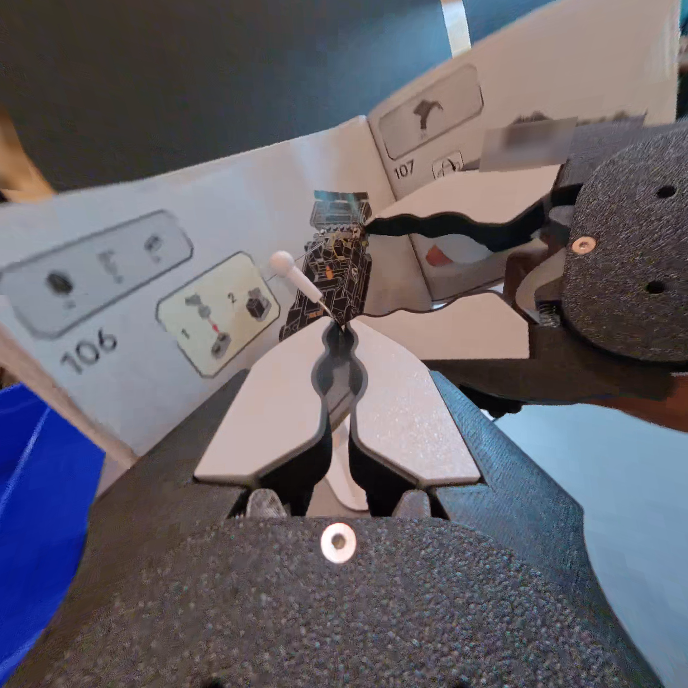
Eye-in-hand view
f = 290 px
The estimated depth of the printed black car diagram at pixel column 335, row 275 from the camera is 15 cm.
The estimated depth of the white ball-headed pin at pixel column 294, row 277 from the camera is 13 cm.
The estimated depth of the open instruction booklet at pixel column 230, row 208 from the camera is 11 cm.
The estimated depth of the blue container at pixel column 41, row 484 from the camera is 27 cm.
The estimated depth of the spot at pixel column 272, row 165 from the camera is 12 cm.
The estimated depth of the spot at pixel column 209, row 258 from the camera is 10 cm.
